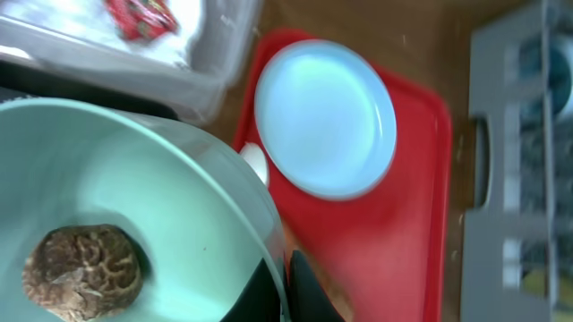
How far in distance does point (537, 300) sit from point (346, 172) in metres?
0.256

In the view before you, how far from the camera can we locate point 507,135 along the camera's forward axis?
1.322 ft

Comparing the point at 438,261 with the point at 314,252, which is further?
the point at 438,261

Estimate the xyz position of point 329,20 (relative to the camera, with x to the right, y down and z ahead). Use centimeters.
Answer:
(5.8, -19.1, 38.8)

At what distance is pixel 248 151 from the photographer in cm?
30.3

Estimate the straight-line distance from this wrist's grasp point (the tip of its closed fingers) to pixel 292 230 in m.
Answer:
0.229

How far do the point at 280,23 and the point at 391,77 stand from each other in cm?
16.4

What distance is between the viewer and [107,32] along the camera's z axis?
0.261 meters

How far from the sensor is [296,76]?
348 millimetres

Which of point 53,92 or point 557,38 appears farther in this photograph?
point 557,38

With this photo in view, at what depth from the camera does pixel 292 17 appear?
36.6cm

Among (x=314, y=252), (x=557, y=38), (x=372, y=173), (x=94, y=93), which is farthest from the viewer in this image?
(x=557, y=38)

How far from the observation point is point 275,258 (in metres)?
0.080

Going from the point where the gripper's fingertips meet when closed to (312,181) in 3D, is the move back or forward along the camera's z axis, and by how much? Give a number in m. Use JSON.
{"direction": "forward", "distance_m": 0.238}

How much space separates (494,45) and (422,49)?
12.1 cm

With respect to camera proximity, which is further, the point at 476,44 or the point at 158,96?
the point at 476,44

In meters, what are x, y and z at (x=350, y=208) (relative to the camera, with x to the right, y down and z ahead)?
(0.077, 0.057, 0.352)

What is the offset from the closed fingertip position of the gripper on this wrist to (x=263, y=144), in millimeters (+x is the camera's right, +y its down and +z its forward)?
(-24, -53, 218)

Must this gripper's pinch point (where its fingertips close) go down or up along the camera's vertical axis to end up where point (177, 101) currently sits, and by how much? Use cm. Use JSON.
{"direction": "up", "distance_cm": 9.4}

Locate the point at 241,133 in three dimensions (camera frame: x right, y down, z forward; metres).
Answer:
(-0.048, -0.030, 0.305)

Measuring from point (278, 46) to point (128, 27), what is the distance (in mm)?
156

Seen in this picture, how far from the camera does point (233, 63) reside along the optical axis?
321 mm

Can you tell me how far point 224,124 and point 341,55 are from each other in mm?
172

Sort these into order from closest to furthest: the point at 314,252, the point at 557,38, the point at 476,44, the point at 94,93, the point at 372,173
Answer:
the point at 94,93
the point at 314,252
the point at 372,173
the point at 557,38
the point at 476,44

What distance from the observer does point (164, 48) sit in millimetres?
274

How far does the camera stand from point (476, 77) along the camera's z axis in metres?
0.468

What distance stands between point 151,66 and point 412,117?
13.65 inches
